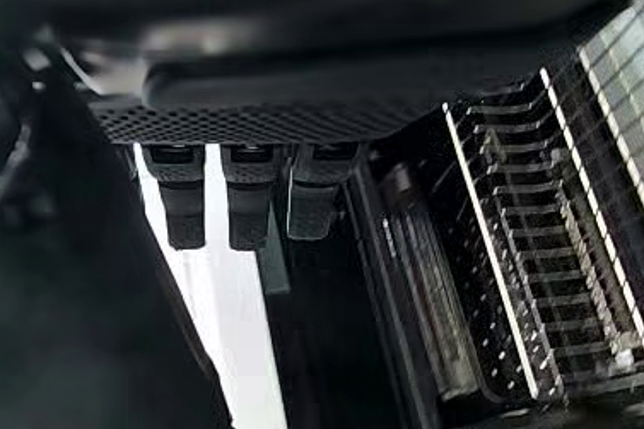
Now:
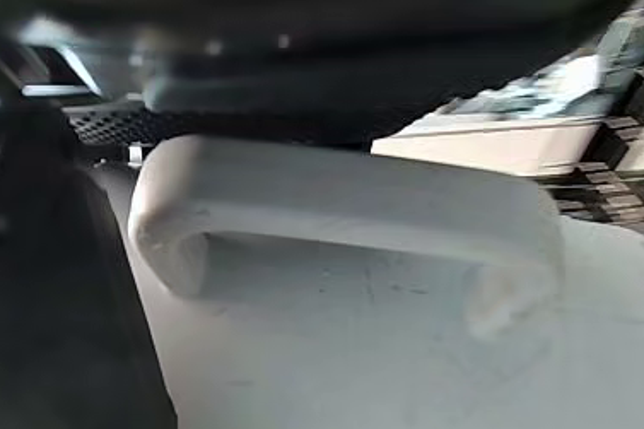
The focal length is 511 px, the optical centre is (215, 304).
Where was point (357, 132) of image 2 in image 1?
on the gripper
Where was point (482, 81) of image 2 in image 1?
on the gripper
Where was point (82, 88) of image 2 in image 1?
on the gripper
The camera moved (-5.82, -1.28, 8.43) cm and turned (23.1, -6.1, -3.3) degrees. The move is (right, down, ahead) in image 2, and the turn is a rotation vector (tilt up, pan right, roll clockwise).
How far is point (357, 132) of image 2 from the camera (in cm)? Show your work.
Same point in image 1: it moves with the camera, so can't triangulate
Depth by eye ≈ 7.6 cm
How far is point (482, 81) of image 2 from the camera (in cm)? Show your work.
Same point in image 1: it moves with the camera, so can't triangulate
Depth by eye ≈ 5.8 cm
